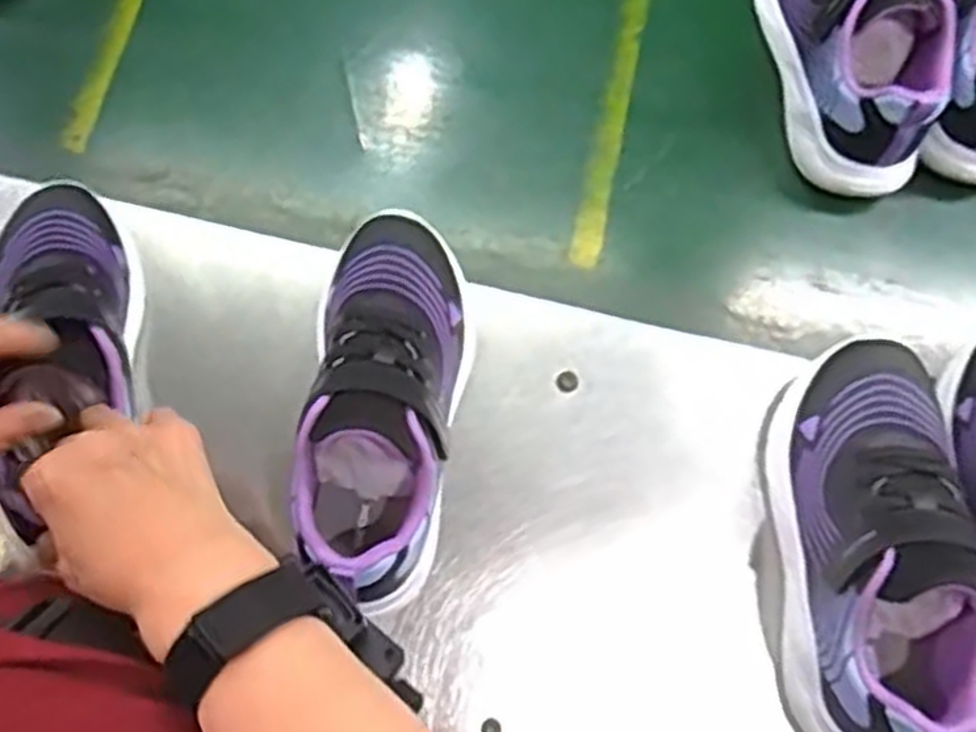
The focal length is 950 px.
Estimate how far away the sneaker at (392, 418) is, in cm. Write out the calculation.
Edge pixels: (418, 218), (346, 597)
Real size parallel to the image plane ~ 20.5 cm
Apparent size = sqrt((418 - 346)**2 + (597 - 218)**2) = 386 px
Distance = focal length * real size / apparent size = 950 * 20.5 / 386 = 50.5 cm
